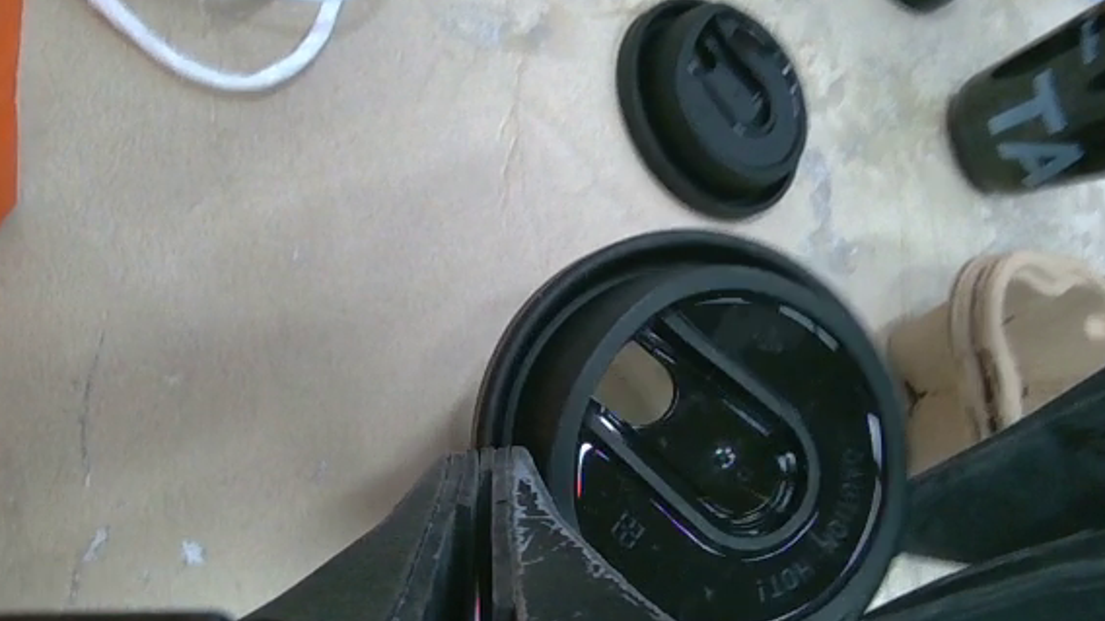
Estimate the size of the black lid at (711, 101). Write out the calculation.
Actual size: about 8.7 cm
Edge pixels: (663, 5), (765, 209)
Size in pixels = sqrt((765 - 663)^2 + (209 - 5)^2) = 228 px
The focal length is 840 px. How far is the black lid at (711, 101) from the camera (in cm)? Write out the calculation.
Distance = focal length * actual size / size in pixels = 840 * 8.7 / 228 = 32.1 cm
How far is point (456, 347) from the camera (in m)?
0.251
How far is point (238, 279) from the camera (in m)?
0.220
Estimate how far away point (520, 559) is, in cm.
9.5
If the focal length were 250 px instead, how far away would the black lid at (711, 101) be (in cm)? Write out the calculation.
Distance = focal length * actual size / size in pixels = 250 * 8.7 / 228 = 9.5 cm
